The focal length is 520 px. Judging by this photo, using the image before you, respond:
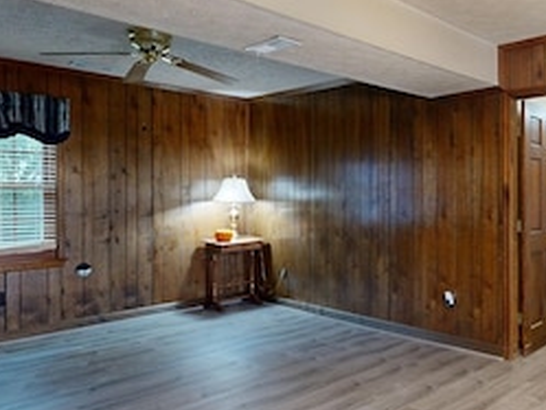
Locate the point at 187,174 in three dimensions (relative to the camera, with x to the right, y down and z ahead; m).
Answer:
(-0.85, -0.33, 6.67)

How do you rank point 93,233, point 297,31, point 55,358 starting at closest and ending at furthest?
point 297,31
point 55,358
point 93,233

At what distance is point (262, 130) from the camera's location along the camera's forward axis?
687cm

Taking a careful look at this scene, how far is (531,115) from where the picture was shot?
4.08m

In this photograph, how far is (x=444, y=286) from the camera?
14.5 ft

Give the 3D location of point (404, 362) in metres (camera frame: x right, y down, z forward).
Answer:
(1.05, 1.26, 4.00)

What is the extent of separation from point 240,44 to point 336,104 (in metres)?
2.63

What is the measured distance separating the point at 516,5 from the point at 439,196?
189cm

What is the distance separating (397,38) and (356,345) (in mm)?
2713

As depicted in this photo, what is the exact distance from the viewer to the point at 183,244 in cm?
664

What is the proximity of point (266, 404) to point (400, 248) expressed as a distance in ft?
6.87

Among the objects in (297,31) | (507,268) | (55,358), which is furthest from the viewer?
(55,358)

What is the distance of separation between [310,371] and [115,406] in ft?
4.13

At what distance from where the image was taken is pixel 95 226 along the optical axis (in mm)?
6108

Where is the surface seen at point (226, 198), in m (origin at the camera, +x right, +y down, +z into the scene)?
(-0.42, -0.06, 6.47)

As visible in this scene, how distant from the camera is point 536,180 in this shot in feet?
13.4

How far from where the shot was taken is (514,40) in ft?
11.9

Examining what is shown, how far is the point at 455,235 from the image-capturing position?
170 inches

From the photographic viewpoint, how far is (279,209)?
260 inches

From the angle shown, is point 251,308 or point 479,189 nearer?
point 479,189

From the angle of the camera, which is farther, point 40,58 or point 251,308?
point 251,308

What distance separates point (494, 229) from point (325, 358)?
5.74ft

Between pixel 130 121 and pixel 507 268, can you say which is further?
pixel 130 121
